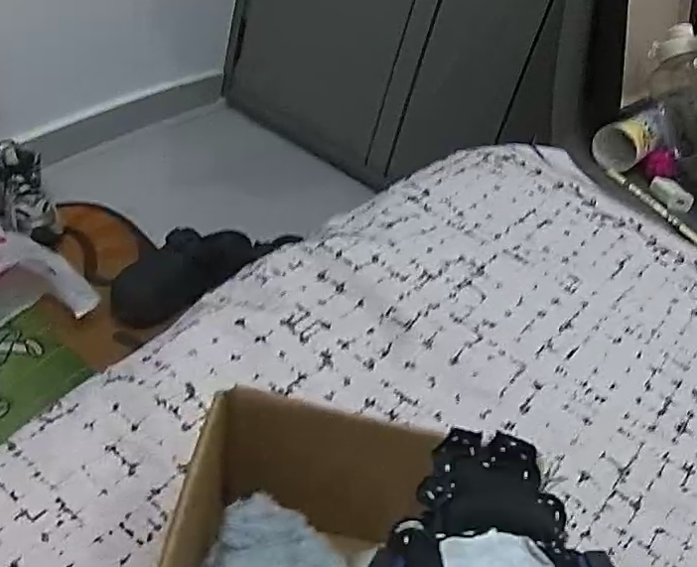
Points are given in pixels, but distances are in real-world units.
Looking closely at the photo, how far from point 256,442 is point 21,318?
87.5cm

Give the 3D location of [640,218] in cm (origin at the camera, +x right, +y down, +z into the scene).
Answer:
(29.2, -7.1, 70.8)

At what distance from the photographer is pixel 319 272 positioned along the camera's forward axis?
0.555 metres

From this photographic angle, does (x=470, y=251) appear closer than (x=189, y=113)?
Yes

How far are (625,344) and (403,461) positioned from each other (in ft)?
0.960

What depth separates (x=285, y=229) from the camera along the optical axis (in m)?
1.435

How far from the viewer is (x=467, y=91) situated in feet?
4.556

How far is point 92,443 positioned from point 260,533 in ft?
0.489

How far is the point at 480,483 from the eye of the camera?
149 mm

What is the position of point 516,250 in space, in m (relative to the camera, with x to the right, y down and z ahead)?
(0.145, -0.030, 0.632)

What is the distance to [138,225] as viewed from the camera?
135.8 centimetres

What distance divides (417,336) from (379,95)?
3.567 feet

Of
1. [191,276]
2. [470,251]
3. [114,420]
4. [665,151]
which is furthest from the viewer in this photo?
[191,276]

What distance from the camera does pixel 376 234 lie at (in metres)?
0.594

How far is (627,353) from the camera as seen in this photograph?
0.551 m

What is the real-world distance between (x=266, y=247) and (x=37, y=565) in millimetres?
1000

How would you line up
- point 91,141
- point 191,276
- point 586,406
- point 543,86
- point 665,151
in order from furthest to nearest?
1. point 91,141
2. point 543,86
3. point 191,276
4. point 665,151
5. point 586,406

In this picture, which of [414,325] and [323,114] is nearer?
[414,325]

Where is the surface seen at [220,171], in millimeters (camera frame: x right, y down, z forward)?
(-274, -239, 1544)

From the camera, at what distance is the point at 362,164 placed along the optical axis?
1.606m

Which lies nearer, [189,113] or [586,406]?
[586,406]

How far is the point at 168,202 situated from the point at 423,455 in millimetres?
1188

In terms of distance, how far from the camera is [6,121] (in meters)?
1.316
